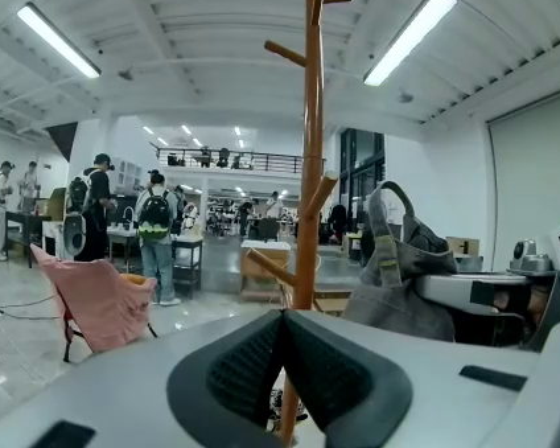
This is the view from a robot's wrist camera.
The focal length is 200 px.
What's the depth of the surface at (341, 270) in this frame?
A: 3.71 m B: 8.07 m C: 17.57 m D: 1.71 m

A

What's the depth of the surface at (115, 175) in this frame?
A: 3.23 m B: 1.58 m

A

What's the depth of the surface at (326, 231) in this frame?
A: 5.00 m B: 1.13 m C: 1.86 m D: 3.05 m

A

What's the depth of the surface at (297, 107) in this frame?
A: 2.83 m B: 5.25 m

A

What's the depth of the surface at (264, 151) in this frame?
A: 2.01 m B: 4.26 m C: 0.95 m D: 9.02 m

B

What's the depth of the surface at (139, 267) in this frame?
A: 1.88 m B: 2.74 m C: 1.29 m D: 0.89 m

B

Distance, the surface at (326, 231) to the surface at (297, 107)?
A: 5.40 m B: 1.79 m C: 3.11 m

C

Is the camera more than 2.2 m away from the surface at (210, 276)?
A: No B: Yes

B

